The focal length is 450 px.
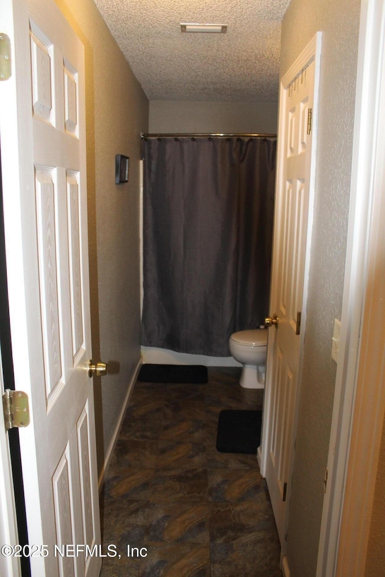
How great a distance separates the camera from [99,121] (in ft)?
7.24

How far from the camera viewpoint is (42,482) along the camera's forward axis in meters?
1.07

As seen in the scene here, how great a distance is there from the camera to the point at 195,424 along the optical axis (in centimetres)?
302

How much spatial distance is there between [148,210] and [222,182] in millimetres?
632

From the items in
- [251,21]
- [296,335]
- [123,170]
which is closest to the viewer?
[296,335]

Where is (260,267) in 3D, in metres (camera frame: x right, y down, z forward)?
(0.56, -0.17, 3.69)

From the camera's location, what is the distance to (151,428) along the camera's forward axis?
294cm

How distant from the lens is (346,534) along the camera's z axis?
1031mm

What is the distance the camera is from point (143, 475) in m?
2.46

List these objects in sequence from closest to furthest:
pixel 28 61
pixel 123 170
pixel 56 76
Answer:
pixel 28 61 < pixel 56 76 < pixel 123 170

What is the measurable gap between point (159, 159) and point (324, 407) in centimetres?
276

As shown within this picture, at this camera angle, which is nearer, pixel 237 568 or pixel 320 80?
pixel 320 80

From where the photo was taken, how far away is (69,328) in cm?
132

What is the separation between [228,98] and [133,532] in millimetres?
3163

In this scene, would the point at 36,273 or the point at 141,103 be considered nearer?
the point at 36,273

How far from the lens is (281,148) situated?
212 centimetres

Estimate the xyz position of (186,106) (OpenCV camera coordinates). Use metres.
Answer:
(-0.05, -1.53, 3.79)

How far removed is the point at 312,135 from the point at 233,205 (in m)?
2.07

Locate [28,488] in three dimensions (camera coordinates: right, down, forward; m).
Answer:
(-0.38, 0.46, 1.03)

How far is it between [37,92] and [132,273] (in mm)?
2454

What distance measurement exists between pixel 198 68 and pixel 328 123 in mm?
1777

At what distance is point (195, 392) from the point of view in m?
3.52

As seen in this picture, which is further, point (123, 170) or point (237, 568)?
point (123, 170)
